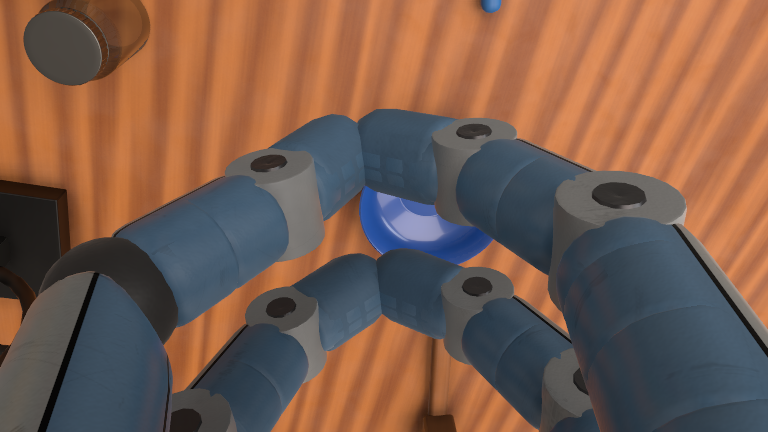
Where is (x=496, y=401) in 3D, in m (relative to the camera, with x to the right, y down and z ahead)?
(0.185, 0.305, 0.938)

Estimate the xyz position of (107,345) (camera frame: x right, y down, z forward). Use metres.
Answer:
(-0.031, 0.014, 0.064)

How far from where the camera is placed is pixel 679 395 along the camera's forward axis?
0.167ft

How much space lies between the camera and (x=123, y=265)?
79 mm

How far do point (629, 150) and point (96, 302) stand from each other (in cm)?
74.6

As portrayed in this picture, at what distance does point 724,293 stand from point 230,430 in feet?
0.259

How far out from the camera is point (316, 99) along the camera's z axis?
2.180 feet

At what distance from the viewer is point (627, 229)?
0.072 m

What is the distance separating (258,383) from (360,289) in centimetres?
3.4

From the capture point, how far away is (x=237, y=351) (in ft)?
0.375

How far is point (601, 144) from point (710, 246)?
0.248 m

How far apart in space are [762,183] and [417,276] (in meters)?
0.804

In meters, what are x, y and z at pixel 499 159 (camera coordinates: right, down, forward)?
(0.020, -0.010, 0.097)

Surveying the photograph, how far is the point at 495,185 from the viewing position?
9.5 centimetres

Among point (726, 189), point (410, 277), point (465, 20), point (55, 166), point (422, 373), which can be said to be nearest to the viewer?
point (410, 277)

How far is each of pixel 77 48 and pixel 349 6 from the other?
10.67 inches

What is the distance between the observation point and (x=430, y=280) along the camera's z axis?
0.130 meters

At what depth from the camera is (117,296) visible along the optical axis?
0.234 ft

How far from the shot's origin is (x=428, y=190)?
11.1 centimetres

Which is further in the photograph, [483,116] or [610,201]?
[483,116]

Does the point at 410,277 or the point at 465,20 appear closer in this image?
the point at 410,277

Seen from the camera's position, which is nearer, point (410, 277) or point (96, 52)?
point (410, 277)

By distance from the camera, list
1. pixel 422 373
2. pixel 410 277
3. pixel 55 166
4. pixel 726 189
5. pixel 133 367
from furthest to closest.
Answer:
pixel 422 373 > pixel 726 189 > pixel 55 166 > pixel 410 277 > pixel 133 367
